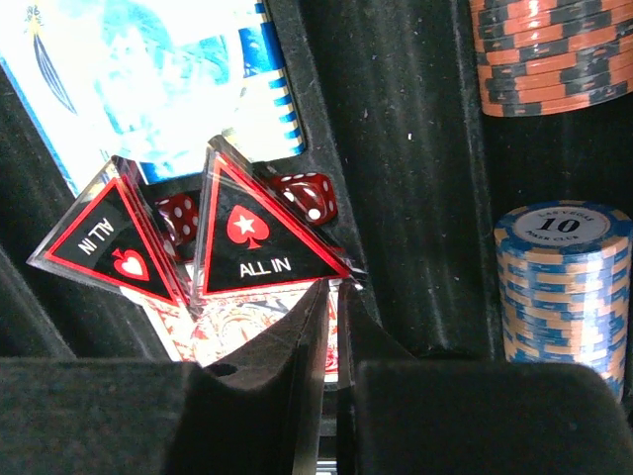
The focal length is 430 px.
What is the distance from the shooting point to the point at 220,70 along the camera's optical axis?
0.420 ft

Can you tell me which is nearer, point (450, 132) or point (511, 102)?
point (511, 102)

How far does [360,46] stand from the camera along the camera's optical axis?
133 millimetres

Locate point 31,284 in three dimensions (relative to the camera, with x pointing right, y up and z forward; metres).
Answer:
(-0.125, -0.021, 0.198)

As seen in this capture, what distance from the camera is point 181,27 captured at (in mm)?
124

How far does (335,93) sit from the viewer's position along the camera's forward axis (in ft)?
0.446

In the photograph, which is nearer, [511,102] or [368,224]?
[511,102]

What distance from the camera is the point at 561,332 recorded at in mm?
126

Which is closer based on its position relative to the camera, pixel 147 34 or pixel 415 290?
pixel 147 34

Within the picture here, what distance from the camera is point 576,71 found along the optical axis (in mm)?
94

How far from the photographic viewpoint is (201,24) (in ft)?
0.402

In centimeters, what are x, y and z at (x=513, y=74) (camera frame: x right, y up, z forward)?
(4.8, 4.0, 10.1)

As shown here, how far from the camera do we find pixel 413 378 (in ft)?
0.106

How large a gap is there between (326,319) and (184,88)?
8.2 cm

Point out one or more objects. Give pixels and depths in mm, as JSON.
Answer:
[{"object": "blue chip roll", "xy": [565, 287], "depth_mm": 119}, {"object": "blue deck", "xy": [149, 80], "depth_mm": 133}, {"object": "red deck", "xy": [238, 332], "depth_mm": 180}, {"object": "orange chip roll", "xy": [560, 48], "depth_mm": 93}]

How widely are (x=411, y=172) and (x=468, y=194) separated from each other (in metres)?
0.021

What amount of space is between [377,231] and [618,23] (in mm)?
95
